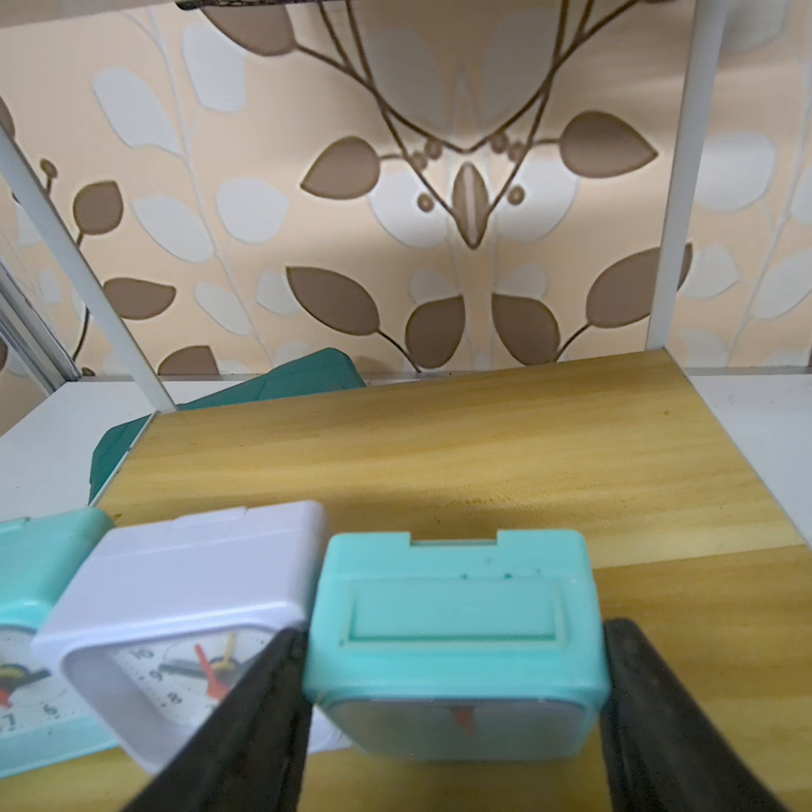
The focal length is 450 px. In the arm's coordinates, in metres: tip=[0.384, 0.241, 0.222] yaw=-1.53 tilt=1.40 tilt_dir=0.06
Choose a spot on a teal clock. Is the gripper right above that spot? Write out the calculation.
Teal clock: at (455, 583)
Spot straight below the gripper: (450, 656)
Error right in the picture ~ 0.003 m
Error up in the picture ~ 0.008 m
Picture right, in the arm's axes = (cos(yaw), sin(yaw)) = (cos(-1.53), sin(-1.53)) = (0.041, -0.999)
Picture up, in the arm's axes = (-sin(yaw), cos(yaw)) = (0.999, 0.041)
Move = error right * picture right + error up * picture up = 0.003 * (0.041, -0.999) + 0.008 * (0.999, 0.041) = (0.008, -0.003) m
Goal = tip + move = (0.384, 0.241) + (0.008, -0.003) = (0.392, 0.238) m
Distance to move = sqrt(0.008**2 + (-0.003)**2) = 0.009 m
Lined up (within 0.02 m)? 0.009 < 0.02, so yes
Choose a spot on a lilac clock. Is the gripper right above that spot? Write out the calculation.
Lilac clock: at (201, 583)
Spot straight below the gripper: (450, 656)
Error right in the picture ~ -0.055 m
Error up in the picture ~ 0.012 m
Picture right, in the arm's axes = (cos(yaw), sin(yaw)) = (cos(-1.53), sin(-1.53)) = (0.041, -0.999)
Picture up, in the arm's axes = (-sin(yaw), cos(yaw)) = (0.999, 0.041)
Move = error right * picture right + error up * picture up = -0.055 * (0.041, -0.999) + 0.012 * (0.999, 0.041) = (0.010, 0.055) m
Goal = tip + move = (0.384, 0.241) + (0.010, 0.055) = (0.394, 0.296) m
Distance to move = sqrt(0.010**2 + 0.055**2) = 0.056 m
Lined up (within 0.02 m)? 0.056 >= 0.02, so no
